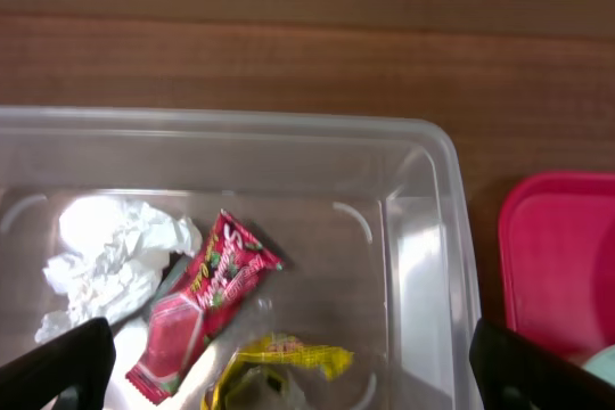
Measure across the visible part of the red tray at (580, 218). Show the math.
Actual span ≈ 12.9 cm
Edge pixels: (579, 173), (579, 354)
Apparent span = 354 - 173 = 181 px
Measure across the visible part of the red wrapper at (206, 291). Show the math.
Actual span ≈ 11.6 cm
Edge pixels: (131, 381), (253, 236)
Apparent span = √((253 - 131)² + (381 - 236)²) = 189 px
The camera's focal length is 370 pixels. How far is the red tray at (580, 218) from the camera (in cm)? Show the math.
Distance from the camera = focal length × actual span / apparent span = 370 × 12.9 / 181 = 26.4 cm
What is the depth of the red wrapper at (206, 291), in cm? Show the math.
Distance from the camera = focal length × actual span / apparent span = 370 × 11.6 / 189 = 22.7 cm
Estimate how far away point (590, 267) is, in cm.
26.5
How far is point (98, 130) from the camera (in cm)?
19.1
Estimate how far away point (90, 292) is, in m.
0.25
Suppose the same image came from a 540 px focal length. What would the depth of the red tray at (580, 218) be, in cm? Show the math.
Distance from the camera = focal length × actual span / apparent span = 540 × 12.9 / 181 = 38.5 cm
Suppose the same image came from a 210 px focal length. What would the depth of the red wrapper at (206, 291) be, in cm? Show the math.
Distance from the camera = focal length × actual span / apparent span = 210 × 11.6 / 189 = 12.9 cm
